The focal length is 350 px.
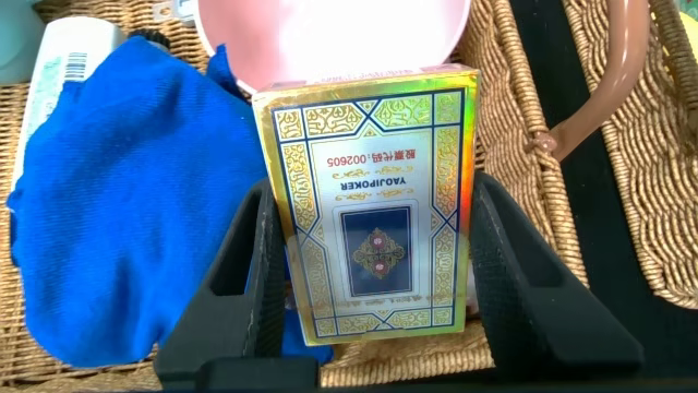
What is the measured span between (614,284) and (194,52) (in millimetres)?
339

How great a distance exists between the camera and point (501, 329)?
0.082 meters

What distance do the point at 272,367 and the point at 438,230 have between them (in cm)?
6.6

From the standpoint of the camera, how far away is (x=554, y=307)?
0.069 meters

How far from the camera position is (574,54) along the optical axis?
0.863 feet

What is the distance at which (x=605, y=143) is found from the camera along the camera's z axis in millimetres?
244

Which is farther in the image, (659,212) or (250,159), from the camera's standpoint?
(659,212)

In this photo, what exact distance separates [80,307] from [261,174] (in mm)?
88

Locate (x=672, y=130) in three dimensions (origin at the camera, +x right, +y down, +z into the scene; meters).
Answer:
(0.186, -0.036, 0.196)

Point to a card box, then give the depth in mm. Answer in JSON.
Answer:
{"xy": [371, 213], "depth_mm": 104}

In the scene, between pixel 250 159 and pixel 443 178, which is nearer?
pixel 443 178

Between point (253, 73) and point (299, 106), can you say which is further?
point (253, 73)

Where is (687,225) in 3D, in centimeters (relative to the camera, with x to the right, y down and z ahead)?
(19.1, 1.7, 19.3)

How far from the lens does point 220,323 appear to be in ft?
0.228

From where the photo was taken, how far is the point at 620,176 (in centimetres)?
23.4

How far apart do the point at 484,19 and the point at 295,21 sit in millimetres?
126

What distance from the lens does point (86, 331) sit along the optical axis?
0.459 feet

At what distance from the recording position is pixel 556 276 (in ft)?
0.250
